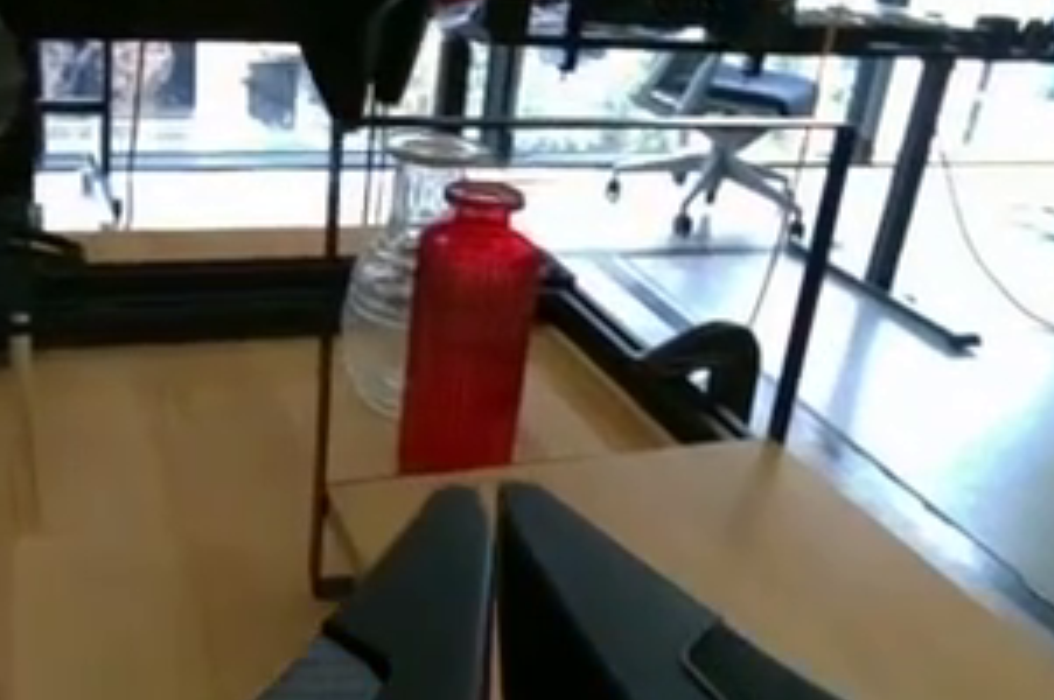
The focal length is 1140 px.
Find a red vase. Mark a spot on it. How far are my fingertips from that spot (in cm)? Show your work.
Where the fingertips would meet: at (497, 531), depth ~ 10.9 cm
Red vase: at (477, 285), depth ~ 47.5 cm
Forward = object depth - fingertip depth = 47.5 - 10.9 = 36.6 cm
Right of the fingertips ~ 2.7 cm
Down from the fingertips ~ -4.0 cm
Total distance = sqrt(forward**2 + right**2 + down**2) = sqrt(36.6**2 + 2.7**2 + (-4.0)**2) = 36.9 cm
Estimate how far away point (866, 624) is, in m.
0.369
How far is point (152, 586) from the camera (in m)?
0.430
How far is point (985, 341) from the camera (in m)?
3.100
